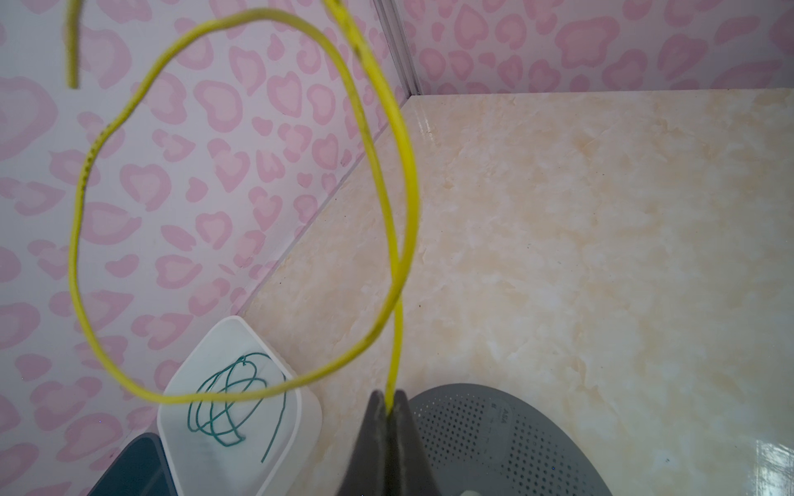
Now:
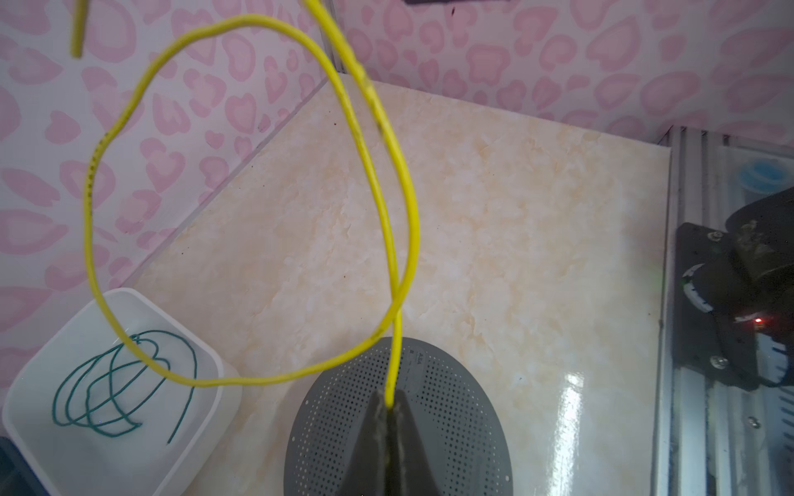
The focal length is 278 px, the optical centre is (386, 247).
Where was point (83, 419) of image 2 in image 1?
[207, 427]
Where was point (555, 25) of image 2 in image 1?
out of view
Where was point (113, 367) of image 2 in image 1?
[228, 383]
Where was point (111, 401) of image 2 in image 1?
[225, 413]
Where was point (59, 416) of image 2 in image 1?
[191, 422]
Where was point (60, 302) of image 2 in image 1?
[198, 325]
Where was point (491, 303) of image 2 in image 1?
[610, 344]
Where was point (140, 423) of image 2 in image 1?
[244, 437]
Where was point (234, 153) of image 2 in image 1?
[322, 189]
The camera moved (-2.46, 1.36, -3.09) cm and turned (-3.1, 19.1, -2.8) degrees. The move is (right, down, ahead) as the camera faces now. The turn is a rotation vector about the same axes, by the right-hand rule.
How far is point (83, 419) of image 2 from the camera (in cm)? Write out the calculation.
Match in image 1: (207, 427)
Lens distortion: small, but non-square pixels can throw off triangulation
Estimated depth: about 34.4 cm
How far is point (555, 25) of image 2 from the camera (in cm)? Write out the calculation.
Match in image 1: out of view, so can't triangulate
Estimated depth: about 48.7 cm
